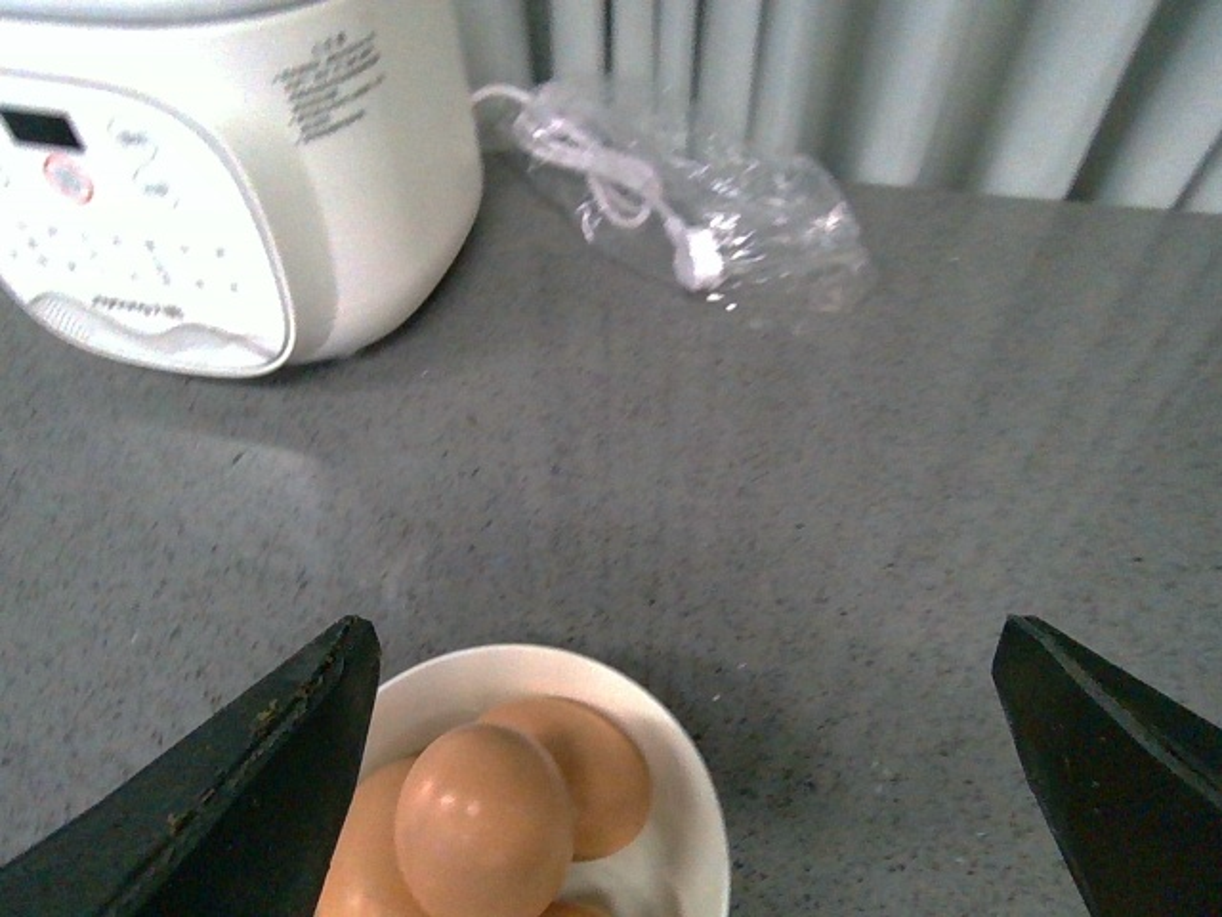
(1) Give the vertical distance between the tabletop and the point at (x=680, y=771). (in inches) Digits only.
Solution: 1.7
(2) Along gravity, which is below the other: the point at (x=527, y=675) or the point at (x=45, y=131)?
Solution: point at (x=527, y=675)
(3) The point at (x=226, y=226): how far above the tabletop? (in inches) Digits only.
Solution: 4.0
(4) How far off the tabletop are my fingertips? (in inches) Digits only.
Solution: 6.6
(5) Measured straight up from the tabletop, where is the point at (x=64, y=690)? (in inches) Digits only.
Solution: 0.0
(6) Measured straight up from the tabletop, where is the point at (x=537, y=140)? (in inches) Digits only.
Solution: 1.0
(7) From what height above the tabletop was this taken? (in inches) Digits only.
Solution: 10.1
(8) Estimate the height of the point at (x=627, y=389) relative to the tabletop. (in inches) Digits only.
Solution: 0.0
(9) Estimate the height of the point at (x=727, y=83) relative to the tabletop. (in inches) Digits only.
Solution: 2.3
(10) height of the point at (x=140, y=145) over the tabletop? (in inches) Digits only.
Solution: 5.2
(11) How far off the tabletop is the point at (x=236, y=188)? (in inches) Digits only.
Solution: 4.6
